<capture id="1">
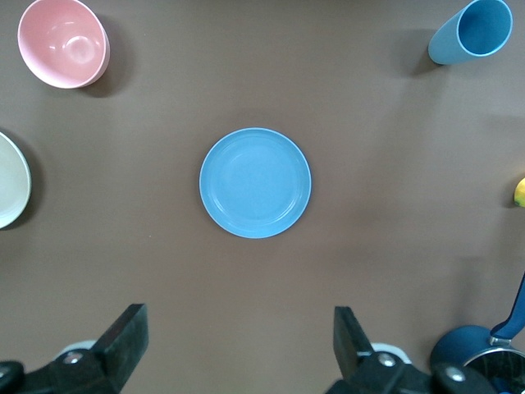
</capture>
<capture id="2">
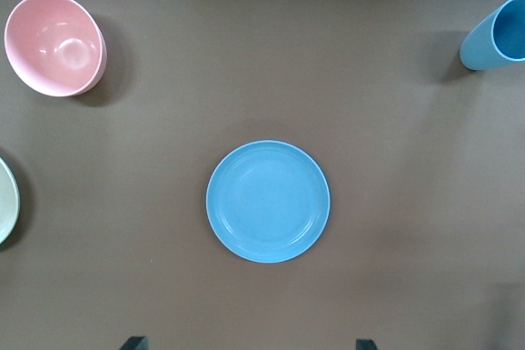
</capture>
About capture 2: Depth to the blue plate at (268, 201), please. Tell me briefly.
Around 23.0 inches.
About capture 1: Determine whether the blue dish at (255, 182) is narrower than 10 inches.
Yes
